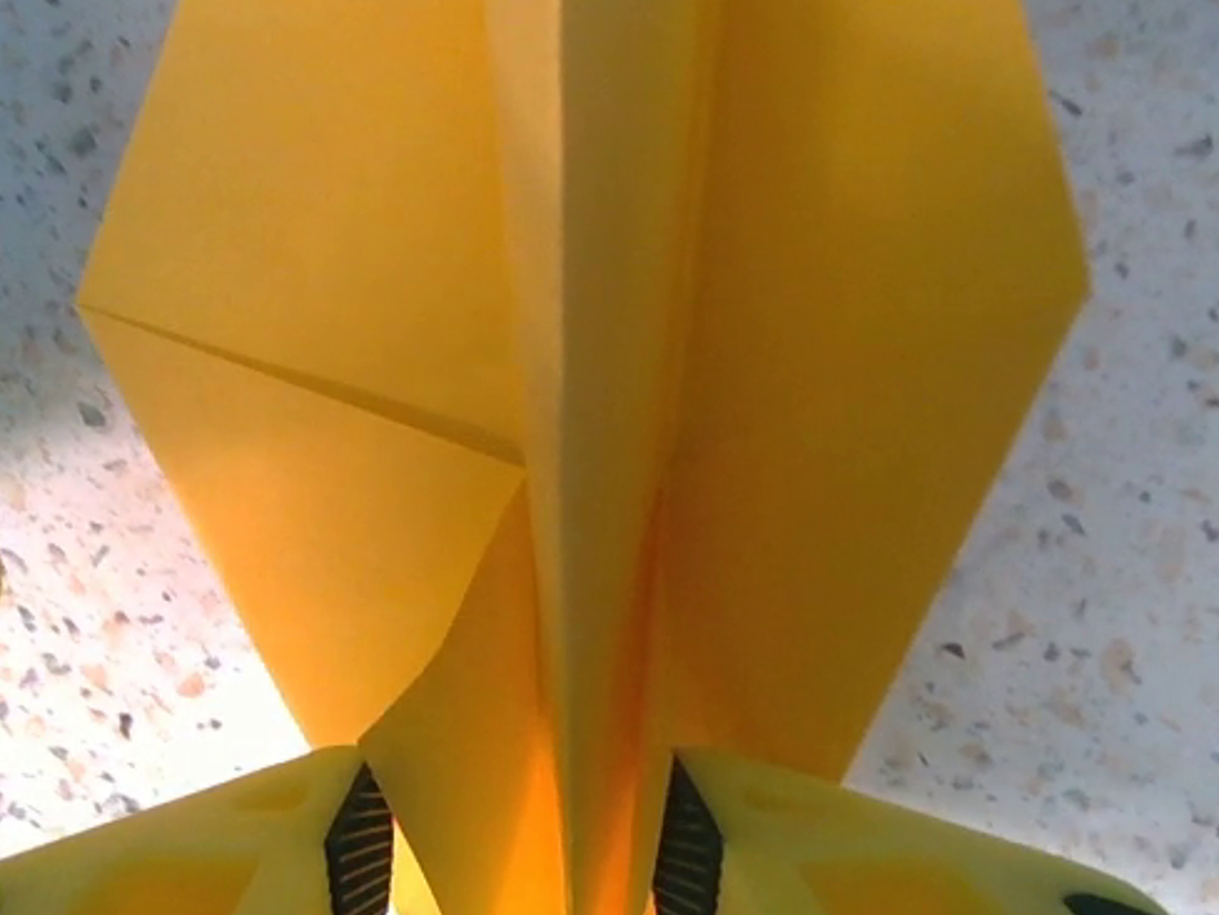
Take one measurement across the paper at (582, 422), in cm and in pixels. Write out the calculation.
True span: about 9.2 cm
Edge pixels: (140, 422), (1018, 422)
Span in pixels = 1018 - 140 = 878 px
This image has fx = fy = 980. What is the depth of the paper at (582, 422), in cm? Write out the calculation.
Depth = focal length * true span / span in pixels = 980 * 9.2 / 878 = 10.3 cm
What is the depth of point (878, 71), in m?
0.09
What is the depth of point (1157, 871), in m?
0.10
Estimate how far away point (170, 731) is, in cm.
13.1
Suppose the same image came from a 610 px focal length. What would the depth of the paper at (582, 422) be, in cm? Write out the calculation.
Depth = focal length * true span / span in pixels = 610 * 9.2 / 878 = 6.4 cm
